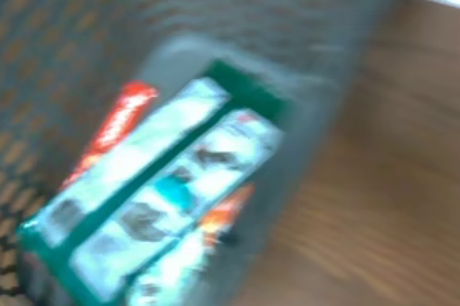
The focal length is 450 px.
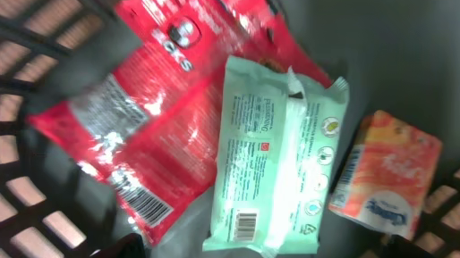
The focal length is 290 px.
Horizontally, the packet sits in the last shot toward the right.
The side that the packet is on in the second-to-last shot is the left.
